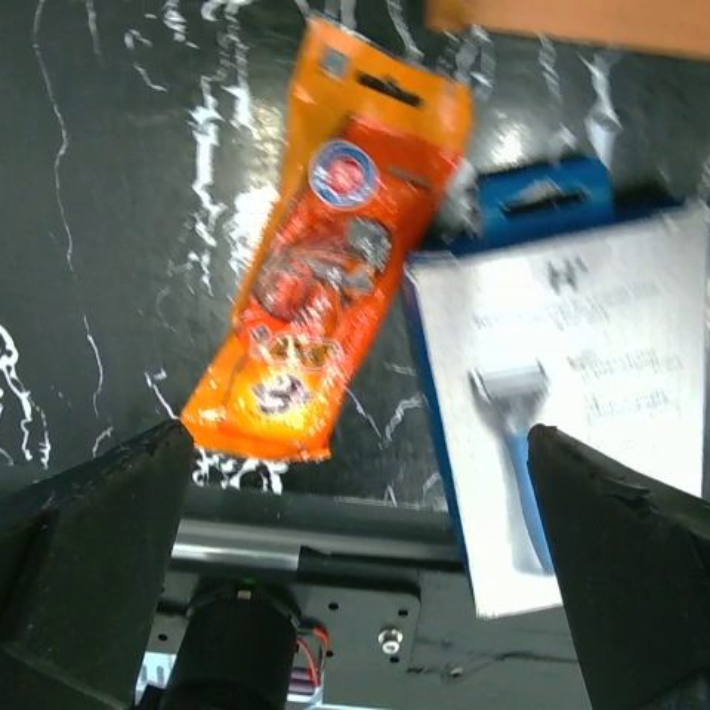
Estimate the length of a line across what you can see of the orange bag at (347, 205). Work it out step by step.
Physical span ≈ 17.6 cm
Edges: (266, 457), (394, 60)
Span in pixels = √((394 - 266)² + (457 - 60)²) = 417 px
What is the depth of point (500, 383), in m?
0.24
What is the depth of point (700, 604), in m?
0.07
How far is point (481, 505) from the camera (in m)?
0.26
